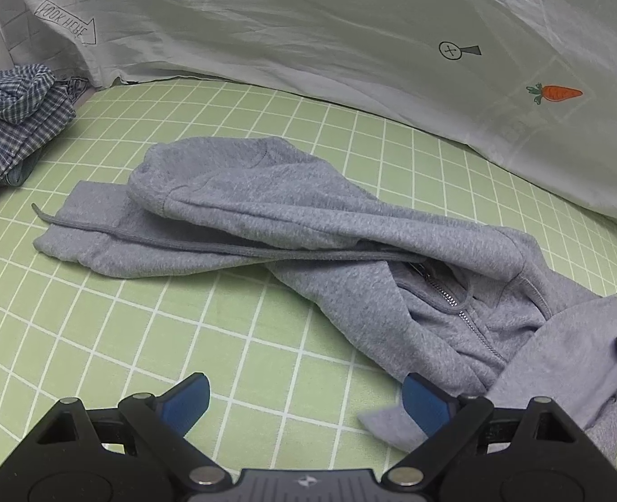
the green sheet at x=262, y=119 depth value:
15.0 inches
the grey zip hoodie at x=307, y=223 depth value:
8.4 inches
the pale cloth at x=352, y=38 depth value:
14.0 inches
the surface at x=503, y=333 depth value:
9.0 inches
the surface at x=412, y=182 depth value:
13.7 inches
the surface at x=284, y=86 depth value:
16.6 inches
